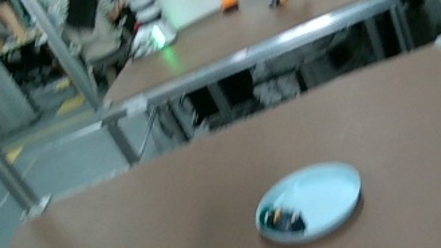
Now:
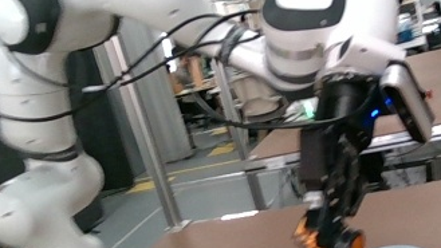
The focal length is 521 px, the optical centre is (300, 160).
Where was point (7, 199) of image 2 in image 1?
out of view
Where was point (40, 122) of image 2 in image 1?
out of view
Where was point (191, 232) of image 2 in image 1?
[54, 212]
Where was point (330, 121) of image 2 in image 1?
moved
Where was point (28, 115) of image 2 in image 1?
out of view
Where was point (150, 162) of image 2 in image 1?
out of view
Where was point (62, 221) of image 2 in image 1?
out of view
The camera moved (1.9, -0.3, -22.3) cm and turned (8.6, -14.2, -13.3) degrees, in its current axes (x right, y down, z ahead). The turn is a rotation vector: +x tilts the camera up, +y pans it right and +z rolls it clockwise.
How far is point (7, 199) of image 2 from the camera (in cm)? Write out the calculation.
In image 1: out of view, so can't triangulate
Depth by eye ~ 76.7 cm
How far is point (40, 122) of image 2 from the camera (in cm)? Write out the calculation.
In image 1: out of view, so can't triangulate
Depth by eye ~ 77.9 cm
